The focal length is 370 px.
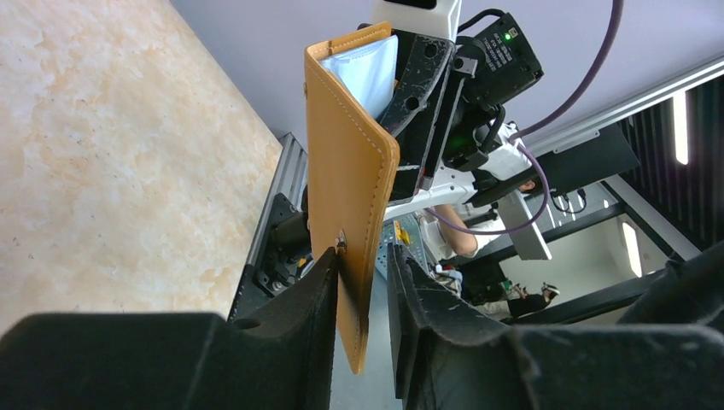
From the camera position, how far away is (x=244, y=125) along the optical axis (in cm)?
63.5

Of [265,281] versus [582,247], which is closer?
[265,281]

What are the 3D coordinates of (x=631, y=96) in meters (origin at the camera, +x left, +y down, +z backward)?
(-0.554, -0.227, -0.768)

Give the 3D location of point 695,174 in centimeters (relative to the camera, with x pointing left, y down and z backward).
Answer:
(-305.6, -28.4, -340.3)

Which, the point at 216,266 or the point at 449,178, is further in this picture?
the point at 449,178

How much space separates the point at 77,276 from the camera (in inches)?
11.29

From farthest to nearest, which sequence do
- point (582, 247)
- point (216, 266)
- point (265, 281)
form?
point (582, 247) → point (265, 281) → point (216, 266)

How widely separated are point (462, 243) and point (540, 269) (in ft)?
11.473

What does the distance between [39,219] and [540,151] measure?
0.862 meters

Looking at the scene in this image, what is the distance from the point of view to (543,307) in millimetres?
4180

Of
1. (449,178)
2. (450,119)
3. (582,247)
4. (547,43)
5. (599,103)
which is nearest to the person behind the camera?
(450,119)

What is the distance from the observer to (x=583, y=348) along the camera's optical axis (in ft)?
0.113

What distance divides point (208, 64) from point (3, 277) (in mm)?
466

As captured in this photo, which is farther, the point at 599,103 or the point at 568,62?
the point at 599,103

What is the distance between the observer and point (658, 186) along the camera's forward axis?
3931mm

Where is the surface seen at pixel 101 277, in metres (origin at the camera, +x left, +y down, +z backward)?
(0.222, 0.060, -0.303)

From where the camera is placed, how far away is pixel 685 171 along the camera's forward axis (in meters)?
3.508

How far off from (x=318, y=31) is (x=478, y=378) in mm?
724

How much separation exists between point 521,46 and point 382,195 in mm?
232

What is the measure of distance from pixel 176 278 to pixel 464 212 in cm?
125.8

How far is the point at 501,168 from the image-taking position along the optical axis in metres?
0.523

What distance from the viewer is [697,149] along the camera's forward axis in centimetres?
327.5

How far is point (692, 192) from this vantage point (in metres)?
3.527
